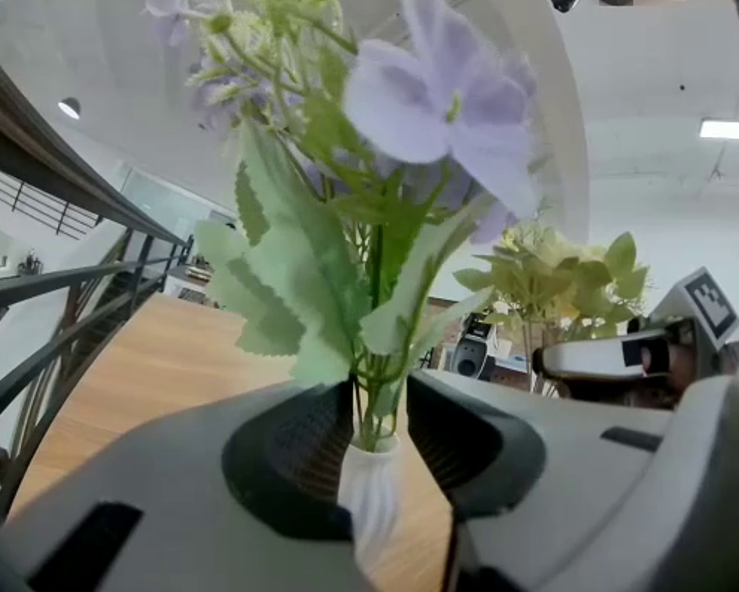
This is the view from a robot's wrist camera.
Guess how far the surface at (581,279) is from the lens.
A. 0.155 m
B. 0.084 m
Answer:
A. 0.155 m
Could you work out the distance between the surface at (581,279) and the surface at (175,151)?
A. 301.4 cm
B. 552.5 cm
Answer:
B. 552.5 cm
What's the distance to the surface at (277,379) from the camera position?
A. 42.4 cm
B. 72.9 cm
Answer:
A. 42.4 cm
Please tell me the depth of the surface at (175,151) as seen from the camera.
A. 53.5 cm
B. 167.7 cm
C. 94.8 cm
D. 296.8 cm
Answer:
D. 296.8 cm
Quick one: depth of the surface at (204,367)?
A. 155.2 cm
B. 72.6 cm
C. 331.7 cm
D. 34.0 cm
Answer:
D. 34.0 cm
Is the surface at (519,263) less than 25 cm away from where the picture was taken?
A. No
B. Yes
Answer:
B. Yes
